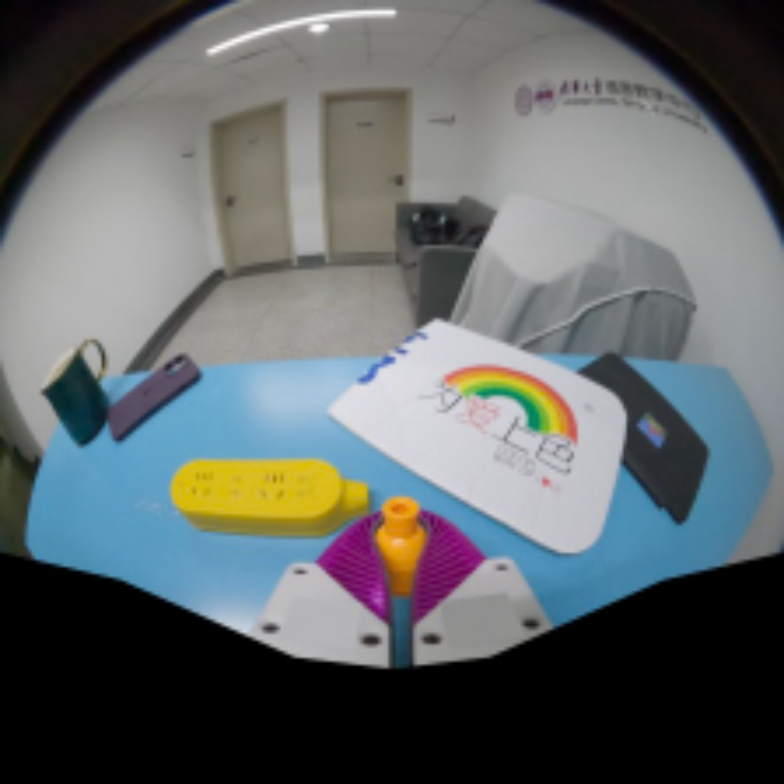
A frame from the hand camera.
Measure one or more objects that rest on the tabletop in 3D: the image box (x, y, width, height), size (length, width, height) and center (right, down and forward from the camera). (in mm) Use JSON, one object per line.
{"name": "yellow power strip", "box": [172, 458, 199, 78], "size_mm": [170, 53, 34], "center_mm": [-103, 88, 220]}
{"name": "white rainbow board", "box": [329, 322, 297, 231], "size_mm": [293, 225, 21], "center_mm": [112, 18, 307]}

